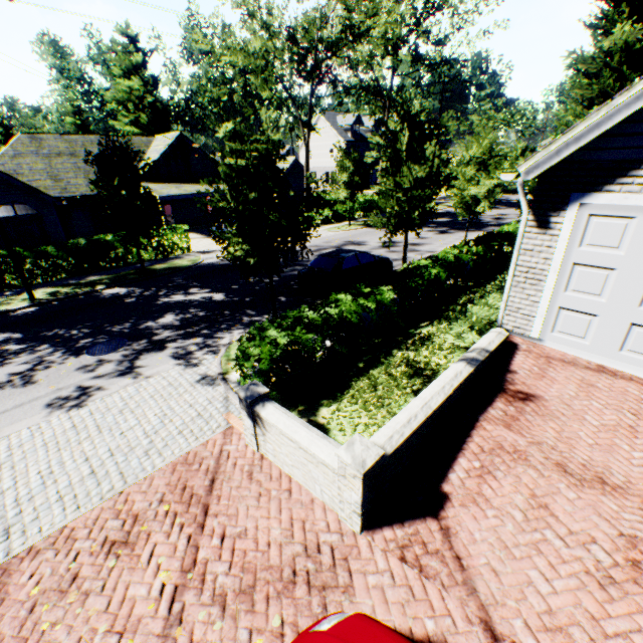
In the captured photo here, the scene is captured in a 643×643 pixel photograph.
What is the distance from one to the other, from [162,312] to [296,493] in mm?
10018

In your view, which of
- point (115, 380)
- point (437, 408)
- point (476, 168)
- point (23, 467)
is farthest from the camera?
point (476, 168)

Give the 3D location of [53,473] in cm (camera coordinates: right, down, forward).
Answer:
(-503, 286, 604)

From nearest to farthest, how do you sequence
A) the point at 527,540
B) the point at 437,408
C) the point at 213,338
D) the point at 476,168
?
the point at 527,540 < the point at 437,408 < the point at 213,338 < the point at 476,168

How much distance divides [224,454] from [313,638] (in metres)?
3.99

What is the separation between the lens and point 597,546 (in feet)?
11.8

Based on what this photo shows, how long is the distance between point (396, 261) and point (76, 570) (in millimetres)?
17140

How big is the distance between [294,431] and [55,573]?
3.78m

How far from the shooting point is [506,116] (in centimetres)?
5325

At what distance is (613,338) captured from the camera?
6199mm

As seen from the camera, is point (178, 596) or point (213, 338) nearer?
point (178, 596)

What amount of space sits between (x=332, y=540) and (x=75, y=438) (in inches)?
231

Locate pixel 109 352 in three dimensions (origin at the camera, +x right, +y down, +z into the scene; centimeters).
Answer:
(-665, 96, 1006)

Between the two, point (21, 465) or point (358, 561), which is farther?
point (21, 465)

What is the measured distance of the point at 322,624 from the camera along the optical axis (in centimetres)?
294

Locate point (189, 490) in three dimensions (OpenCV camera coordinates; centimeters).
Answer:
(-227, 290, 552)

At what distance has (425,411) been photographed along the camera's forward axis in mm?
4965

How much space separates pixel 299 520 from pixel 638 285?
22.9ft

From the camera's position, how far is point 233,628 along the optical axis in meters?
3.58

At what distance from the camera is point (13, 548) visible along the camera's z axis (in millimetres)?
4906

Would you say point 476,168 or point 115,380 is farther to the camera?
point 476,168

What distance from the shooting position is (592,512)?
3.91 metres

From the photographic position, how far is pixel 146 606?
3.92 m
